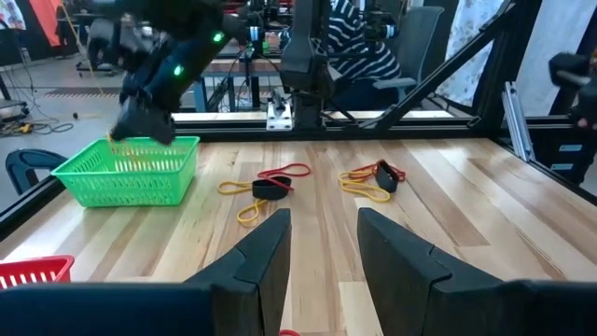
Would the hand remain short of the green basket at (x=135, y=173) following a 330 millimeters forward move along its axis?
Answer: No.
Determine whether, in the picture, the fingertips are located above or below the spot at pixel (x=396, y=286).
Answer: Above.
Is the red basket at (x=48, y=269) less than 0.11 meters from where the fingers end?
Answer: No.
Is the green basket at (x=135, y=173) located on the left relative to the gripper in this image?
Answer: Yes.
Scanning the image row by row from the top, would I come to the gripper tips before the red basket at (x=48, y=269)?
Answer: Yes.
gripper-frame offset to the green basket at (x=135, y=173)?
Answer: 208 millimeters left, 70 millimeters down, 239 millimeters forward.
